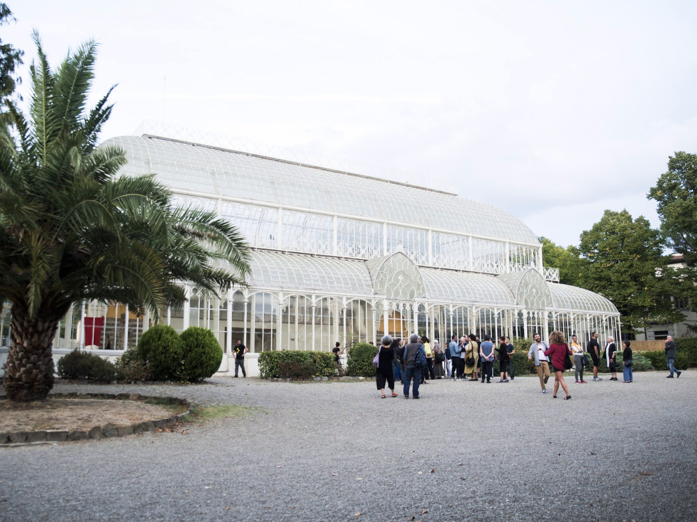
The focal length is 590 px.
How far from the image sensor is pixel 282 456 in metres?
7.94

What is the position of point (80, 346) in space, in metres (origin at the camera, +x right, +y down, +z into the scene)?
(-9.82, 3.12, 21.28)

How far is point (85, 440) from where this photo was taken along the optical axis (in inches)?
362

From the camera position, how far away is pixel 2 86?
2077 centimetres

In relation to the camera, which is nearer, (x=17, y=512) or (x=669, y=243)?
(x=17, y=512)

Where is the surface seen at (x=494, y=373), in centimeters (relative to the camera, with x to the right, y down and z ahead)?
(654, 503, 2643)

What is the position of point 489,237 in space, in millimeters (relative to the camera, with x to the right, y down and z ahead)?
(8652, -1460, 36297)

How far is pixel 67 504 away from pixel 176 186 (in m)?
22.0

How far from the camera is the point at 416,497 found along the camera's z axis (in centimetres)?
587

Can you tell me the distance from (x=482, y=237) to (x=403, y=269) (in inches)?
403

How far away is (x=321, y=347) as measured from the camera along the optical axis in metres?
24.7

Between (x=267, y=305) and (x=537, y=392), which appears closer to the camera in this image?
(x=537, y=392)

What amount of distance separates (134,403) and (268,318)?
35.9ft

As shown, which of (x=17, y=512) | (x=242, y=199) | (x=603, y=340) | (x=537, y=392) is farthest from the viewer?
(x=603, y=340)

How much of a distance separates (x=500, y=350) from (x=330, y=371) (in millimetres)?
6485

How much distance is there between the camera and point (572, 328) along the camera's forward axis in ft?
111

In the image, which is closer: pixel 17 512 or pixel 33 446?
pixel 17 512

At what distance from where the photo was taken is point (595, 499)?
5802 mm

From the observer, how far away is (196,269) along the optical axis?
45.3ft

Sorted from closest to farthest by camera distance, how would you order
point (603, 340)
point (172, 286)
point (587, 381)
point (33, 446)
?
point (33, 446)
point (172, 286)
point (587, 381)
point (603, 340)

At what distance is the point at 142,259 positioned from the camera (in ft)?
36.9

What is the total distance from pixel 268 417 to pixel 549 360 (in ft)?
31.3

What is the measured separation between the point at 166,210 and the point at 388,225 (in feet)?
68.2
